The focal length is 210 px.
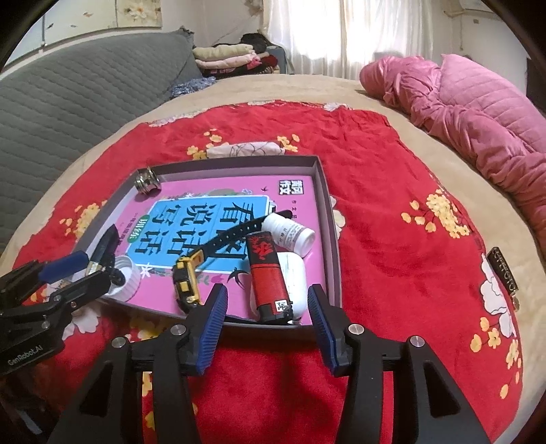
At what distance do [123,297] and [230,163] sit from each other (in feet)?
0.732

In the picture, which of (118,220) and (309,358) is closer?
(309,358)

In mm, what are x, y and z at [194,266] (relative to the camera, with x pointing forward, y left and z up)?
(167, 62, -27)

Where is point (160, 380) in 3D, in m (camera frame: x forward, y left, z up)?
(0.047, 0.033, -0.045)

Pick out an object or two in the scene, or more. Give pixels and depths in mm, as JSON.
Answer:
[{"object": "white rounded case", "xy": [296, 273], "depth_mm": 159}, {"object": "red-and-black lighter", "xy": [268, 277], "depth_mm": 146}, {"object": "white pill bottle", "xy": [290, 232], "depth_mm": 182}]

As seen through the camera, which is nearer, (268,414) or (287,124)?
(268,414)

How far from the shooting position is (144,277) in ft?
0.614

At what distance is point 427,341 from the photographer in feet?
0.407

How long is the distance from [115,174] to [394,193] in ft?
1.744

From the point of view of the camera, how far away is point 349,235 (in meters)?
0.211

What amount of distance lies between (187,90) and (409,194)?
137.4 centimetres

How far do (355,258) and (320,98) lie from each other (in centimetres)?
71.6

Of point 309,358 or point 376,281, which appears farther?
point 376,281

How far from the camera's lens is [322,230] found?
0.208 meters

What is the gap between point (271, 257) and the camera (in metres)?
0.158

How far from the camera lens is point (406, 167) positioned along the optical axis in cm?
30.9

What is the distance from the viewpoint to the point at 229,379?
0.129 meters

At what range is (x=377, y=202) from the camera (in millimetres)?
246
